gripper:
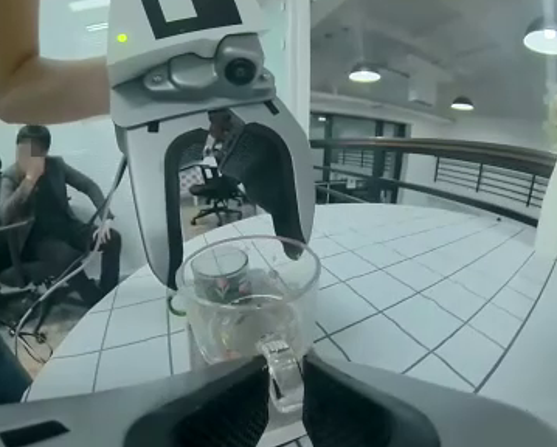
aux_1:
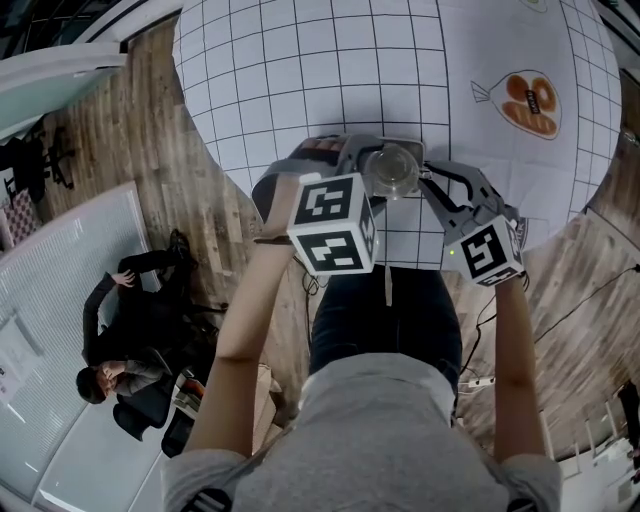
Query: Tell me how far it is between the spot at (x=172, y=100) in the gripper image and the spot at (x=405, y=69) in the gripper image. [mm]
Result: 5052 millimeters
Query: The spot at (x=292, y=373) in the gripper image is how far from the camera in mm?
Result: 100 millimeters
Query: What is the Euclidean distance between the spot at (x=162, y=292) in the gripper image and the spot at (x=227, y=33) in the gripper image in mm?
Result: 269 millimeters
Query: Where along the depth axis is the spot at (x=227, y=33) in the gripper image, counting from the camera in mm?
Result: 110 millimeters
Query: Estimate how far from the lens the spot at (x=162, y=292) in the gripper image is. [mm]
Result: 266 millimeters
